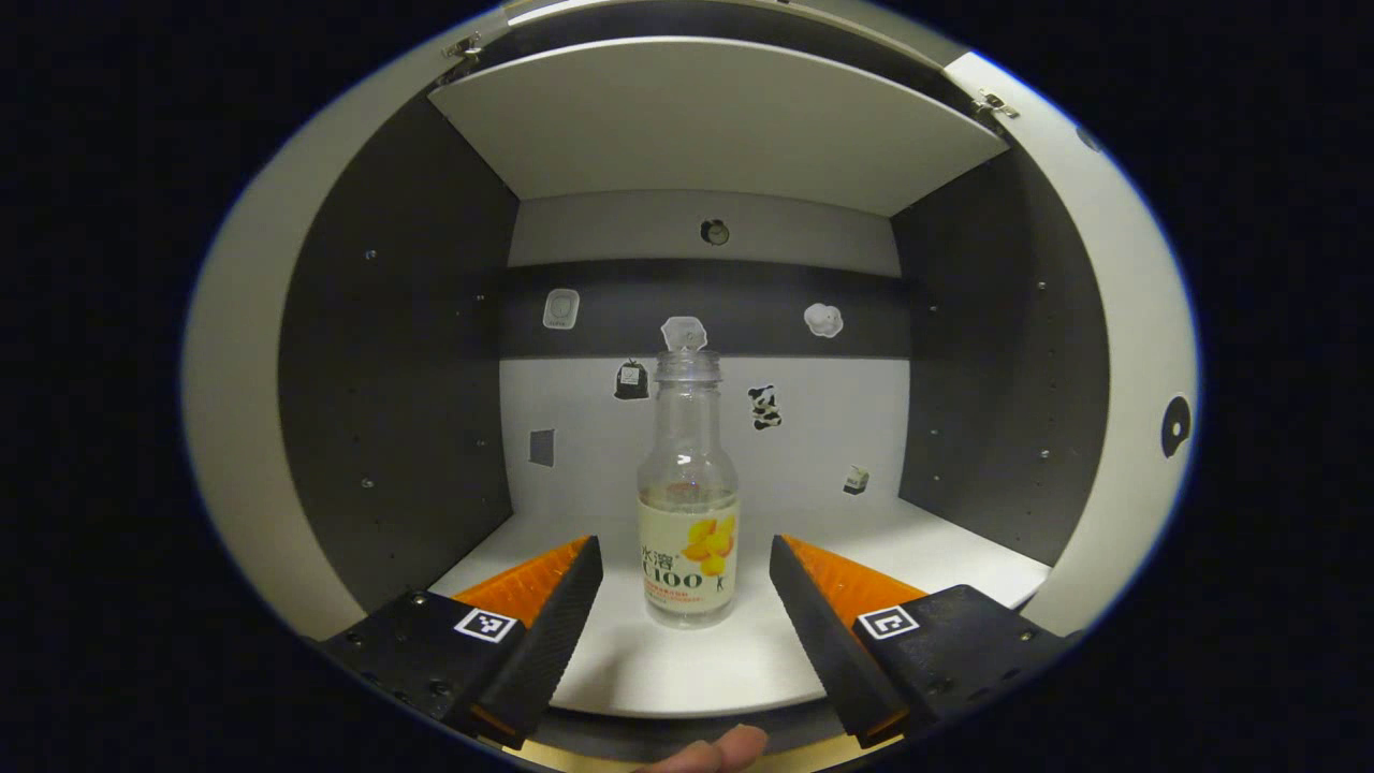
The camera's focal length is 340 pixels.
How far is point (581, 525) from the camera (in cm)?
32.8
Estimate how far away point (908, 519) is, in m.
0.306
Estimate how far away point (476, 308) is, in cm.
27.3
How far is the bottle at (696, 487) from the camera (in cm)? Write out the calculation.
Physical size ≈ 5.2 cm
Opposite edges: (639, 489), (738, 487)
Apparent size = √((738 - 639)² + (489 - 487)²) = 99 px
Distance = focal length · physical size / apparent size = 340 · 5.2 / 99 = 17.9 cm
